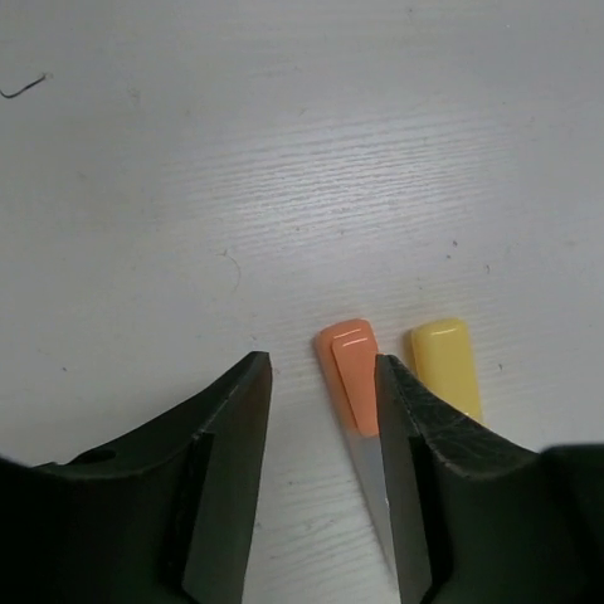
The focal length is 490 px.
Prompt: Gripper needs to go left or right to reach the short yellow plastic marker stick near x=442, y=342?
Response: right

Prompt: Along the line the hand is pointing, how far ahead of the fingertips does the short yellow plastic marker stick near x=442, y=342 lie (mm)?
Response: 33 mm

